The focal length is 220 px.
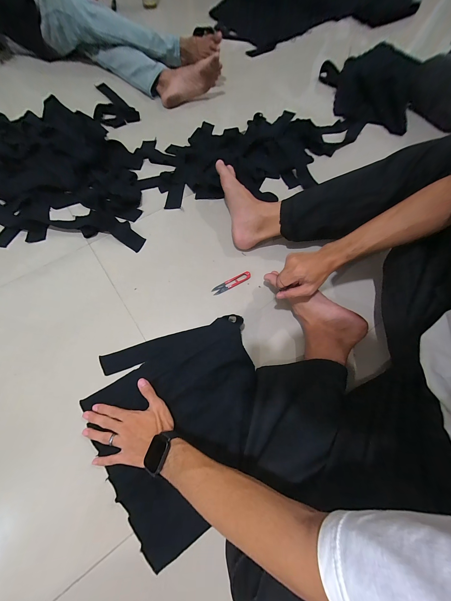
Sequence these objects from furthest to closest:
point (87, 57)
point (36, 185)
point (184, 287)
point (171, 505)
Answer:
point (87, 57), point (36, 185), point (184, 287), point (171, 505)

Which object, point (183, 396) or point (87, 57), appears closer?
point (183, 396)

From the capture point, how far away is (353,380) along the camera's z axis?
484 millimetres

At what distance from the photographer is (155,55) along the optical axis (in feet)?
2.944

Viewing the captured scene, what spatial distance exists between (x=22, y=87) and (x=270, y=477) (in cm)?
166.7

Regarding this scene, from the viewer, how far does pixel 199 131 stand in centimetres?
71.2

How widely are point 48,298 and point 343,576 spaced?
2.309 ft

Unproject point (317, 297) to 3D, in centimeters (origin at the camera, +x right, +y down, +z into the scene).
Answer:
(20.6, -0.8, 48.4)

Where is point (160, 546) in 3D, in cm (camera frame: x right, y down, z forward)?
(-11.1, 41.9, 36.7)

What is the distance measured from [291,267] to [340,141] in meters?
0.709

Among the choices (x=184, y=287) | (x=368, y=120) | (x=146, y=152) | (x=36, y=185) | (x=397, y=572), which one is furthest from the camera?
(x=368, y=120)

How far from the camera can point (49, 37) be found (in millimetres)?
856

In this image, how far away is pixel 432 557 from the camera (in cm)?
14.7

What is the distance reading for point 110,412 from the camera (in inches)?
16.82

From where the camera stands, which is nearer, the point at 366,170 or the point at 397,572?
the point at 397,572

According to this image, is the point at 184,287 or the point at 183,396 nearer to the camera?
the point at 183,396

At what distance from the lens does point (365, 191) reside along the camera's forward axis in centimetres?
47.2

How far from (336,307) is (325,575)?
394mm

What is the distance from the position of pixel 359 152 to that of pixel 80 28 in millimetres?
1177

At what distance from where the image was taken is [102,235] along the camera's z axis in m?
0.584

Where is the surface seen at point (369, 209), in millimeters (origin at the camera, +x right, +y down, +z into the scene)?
(321, -203, 481)

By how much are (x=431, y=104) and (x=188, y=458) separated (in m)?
1.313

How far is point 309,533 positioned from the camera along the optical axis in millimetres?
205
